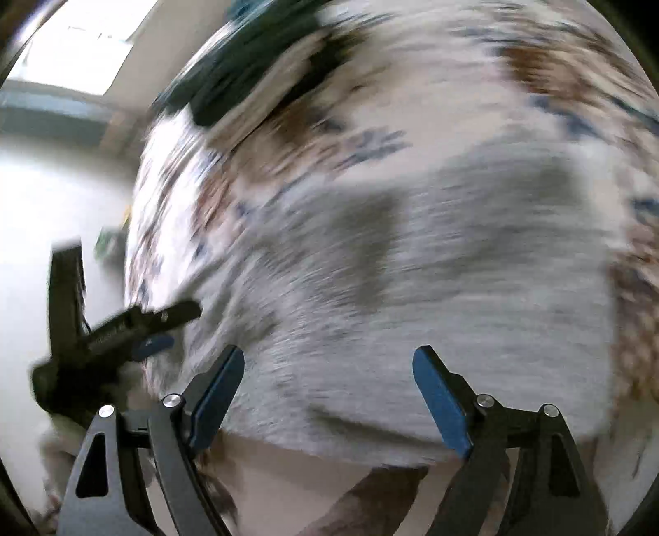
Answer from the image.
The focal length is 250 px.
Input: Point (164, 446) or point (225, 131): which one is farther away from the camera?
Output: Point (225, 131).
Input: i need the depth for point (261, 124)
Output: Approximately 34cm.
Input: What's the spatial distance between point (261, 124) and point (164, 446)?
Output: Approximately 42cm.
Input: In this photo, does point (247, 74) lie less than 20cm from the point the shot was taken from?
Output: No.
Input: Compute the depth of point (194, 391) in camera coordinates.
Output: Approximately 7cm.
